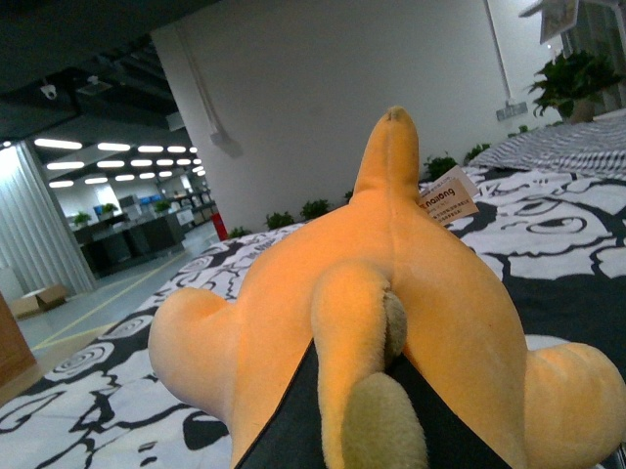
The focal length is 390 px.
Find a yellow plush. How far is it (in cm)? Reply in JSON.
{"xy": [375, 282], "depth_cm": 8.1}
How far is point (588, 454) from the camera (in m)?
0.127
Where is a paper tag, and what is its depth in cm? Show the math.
Location: (448, 202)
Edge pixels: (437, 187), (455, 219)
Size in the image = √((455 - 437)² + (219 - 187)²) = 37 px
Real size ≈ 1.8 cm
Depth = focal length × real size / size in the image = 390 × 1.8 / 37 = 19.0 cm
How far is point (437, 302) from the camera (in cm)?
11.5
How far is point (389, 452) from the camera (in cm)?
6.2
